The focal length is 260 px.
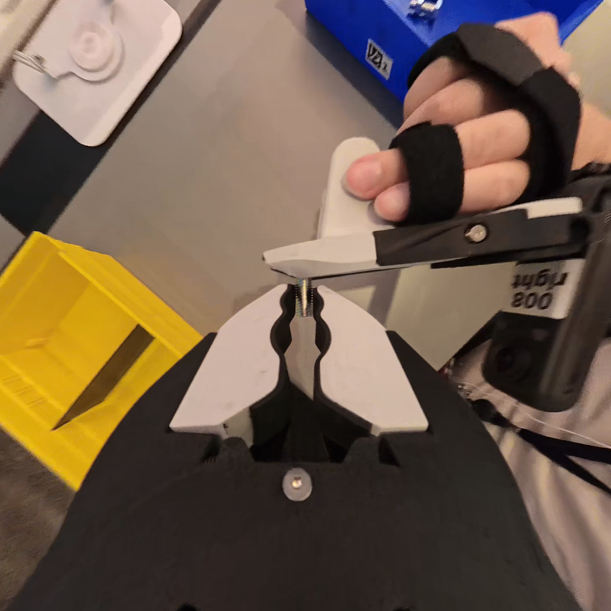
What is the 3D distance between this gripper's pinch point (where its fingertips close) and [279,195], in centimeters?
27.3

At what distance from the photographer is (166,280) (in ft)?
1.274

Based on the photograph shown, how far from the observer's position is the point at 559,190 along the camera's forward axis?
0.106 meters

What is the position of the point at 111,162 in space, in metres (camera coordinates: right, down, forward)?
(-0.287, -0.212, 0.379)

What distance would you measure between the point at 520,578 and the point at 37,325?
1.762 ft

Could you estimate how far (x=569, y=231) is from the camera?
11.0 centimetres

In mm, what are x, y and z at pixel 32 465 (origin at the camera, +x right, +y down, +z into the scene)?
(-1396, 821, 1313)

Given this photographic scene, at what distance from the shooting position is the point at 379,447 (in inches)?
2.44

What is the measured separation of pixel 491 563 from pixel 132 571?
5.6 centimetres

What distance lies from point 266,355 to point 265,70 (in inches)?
17.33

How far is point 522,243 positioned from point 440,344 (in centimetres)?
31.0

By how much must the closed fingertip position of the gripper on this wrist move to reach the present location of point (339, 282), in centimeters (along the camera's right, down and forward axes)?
(5.0, -2.5, 23.1)

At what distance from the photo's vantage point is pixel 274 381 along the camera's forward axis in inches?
2.98

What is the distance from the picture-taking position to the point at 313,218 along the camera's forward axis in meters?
0.370

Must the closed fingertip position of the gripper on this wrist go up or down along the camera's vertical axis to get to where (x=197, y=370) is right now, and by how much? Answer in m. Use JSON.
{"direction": "down", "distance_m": 0.029}

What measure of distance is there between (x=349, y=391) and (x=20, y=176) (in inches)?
23.13

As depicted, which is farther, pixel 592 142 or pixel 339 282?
pixel 339 282

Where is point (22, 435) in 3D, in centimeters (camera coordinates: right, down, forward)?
(-34.0, 15.6, 30.8)

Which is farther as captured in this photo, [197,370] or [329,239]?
[329,239]

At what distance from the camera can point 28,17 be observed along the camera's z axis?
0.236 meters

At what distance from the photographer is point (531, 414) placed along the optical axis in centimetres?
30.4

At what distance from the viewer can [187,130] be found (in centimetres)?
36.9

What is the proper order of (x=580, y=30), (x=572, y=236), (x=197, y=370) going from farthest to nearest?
(x=580, y=30) > (x=572, y=236) > (x=197, y=370)

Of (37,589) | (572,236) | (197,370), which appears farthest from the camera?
(572,236)

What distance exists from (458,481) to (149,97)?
0.527 metres

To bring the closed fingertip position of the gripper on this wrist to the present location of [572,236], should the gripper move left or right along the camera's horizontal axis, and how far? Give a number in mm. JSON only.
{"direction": "right", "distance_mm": 114}

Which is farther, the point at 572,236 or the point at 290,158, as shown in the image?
the point at 290,158
